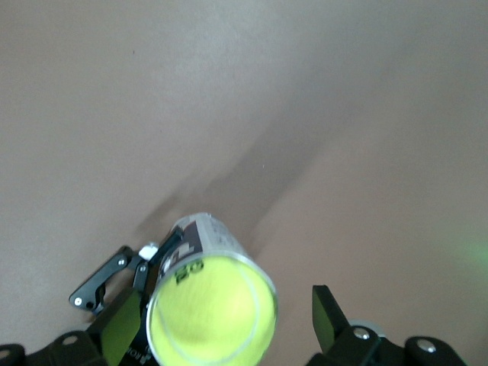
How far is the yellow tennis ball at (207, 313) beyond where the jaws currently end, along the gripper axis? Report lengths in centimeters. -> Ignoring sideways offset, the yellow tennis ball at (207, 313) is ahead of the fingertips along the gripper's pointing direction by 0.8 centimetres.
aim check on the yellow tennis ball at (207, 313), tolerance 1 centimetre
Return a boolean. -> False
